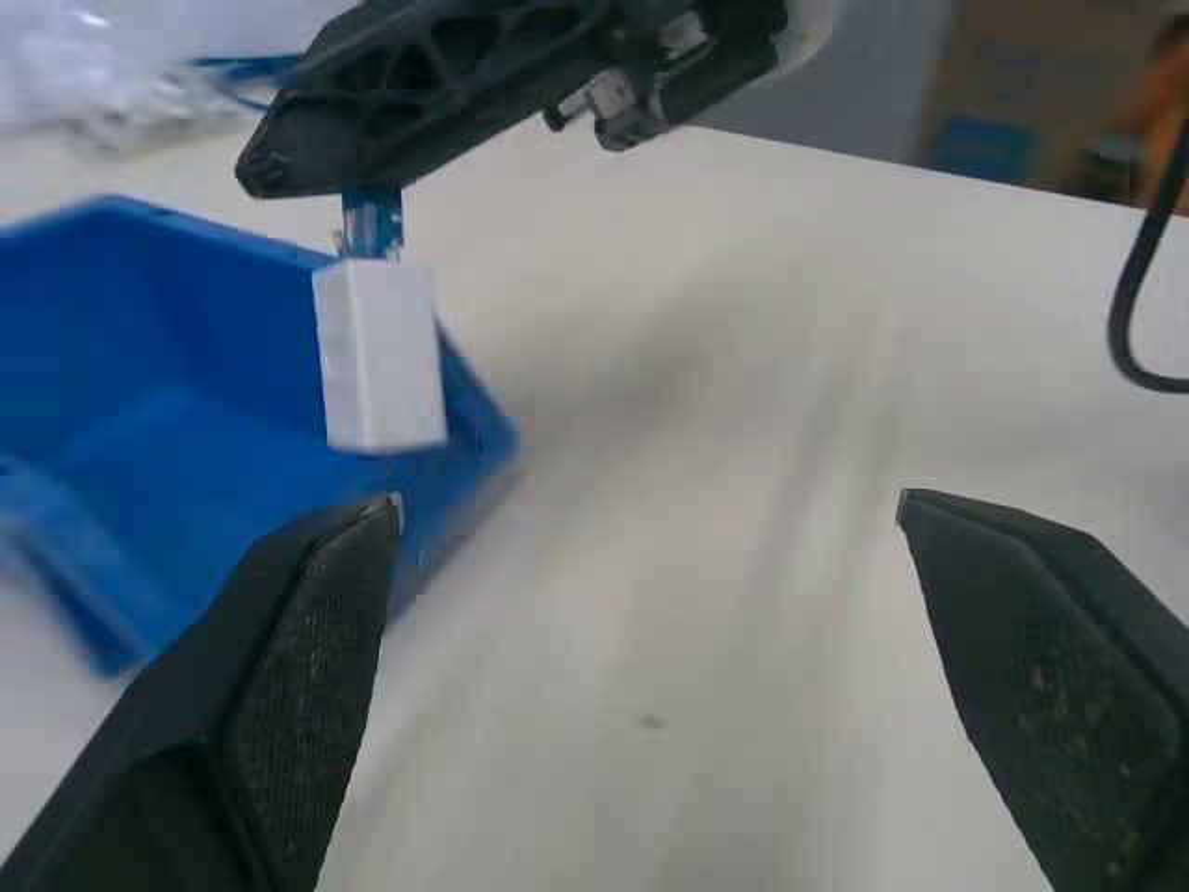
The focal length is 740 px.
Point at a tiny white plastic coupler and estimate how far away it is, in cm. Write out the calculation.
Pixel: (378, 359)
Opposite edges: (371, 258), (388, 453)
Size in the image = sqrt((388 - 371)^2 + (453 - 258)^2) = 196 px
Physical size: about 3.7 cm
Depth = focal length * physical size / size in the image = 740 * 3.7 / 196 = 14.0 cm
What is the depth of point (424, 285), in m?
0.14
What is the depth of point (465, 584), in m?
0.23
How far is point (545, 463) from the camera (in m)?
0.28
